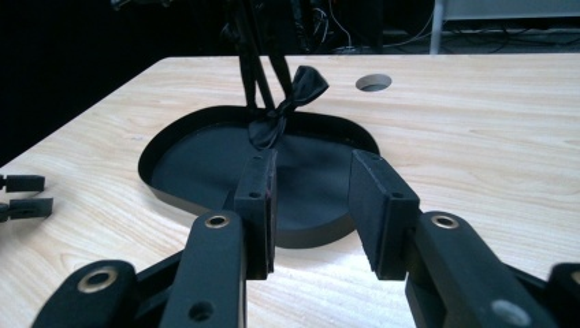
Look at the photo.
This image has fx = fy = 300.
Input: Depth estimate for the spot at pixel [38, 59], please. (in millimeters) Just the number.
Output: 873
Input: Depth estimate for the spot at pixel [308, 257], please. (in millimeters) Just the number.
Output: 248
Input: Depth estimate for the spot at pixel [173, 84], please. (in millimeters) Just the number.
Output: 592
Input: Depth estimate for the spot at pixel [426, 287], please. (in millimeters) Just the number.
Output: 68
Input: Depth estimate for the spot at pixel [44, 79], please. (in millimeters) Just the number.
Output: 889
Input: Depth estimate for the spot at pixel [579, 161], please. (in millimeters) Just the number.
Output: 253
